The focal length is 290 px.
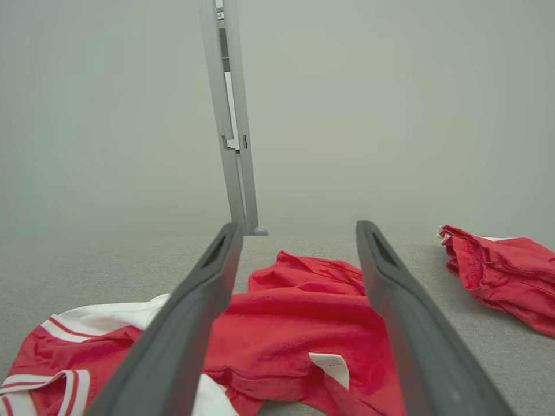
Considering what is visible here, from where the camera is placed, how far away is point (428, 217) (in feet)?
2.46

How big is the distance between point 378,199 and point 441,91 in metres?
0.29

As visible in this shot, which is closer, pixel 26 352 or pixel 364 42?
pixel 26 352

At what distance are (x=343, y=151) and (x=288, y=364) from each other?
22.93 inches

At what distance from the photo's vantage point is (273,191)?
0.78 meters

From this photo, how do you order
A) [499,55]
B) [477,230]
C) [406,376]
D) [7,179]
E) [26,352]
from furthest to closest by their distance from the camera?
1. [7,179]
2. [477,230]
3. [499,55]
4. [26,352]
5. [406,376]

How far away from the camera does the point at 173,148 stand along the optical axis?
30.00 inches

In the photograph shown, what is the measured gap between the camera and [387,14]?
587 millimetres

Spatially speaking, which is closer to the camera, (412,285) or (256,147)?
(412,285)

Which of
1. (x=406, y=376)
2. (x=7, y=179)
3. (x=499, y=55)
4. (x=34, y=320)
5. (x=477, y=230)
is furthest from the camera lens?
(x=7, y=179)

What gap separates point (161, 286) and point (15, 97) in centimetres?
77.7

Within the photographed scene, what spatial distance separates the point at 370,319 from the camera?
0.756 ft

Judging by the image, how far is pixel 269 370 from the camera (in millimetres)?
212

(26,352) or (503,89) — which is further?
(503,89)

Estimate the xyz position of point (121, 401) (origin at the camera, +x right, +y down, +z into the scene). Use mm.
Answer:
(-29, 36, 53)

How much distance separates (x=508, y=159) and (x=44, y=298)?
0.95 metres

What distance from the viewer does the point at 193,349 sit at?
69 mm

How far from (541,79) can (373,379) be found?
2.526ft

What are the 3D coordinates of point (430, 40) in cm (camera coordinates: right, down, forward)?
(33.3, -36.4, 59.6)

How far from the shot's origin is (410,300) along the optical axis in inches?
2.83

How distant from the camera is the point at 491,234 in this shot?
745mm

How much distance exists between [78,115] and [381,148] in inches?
31.09

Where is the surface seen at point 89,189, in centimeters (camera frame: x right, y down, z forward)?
(-54.5, -5.3, 83.8)
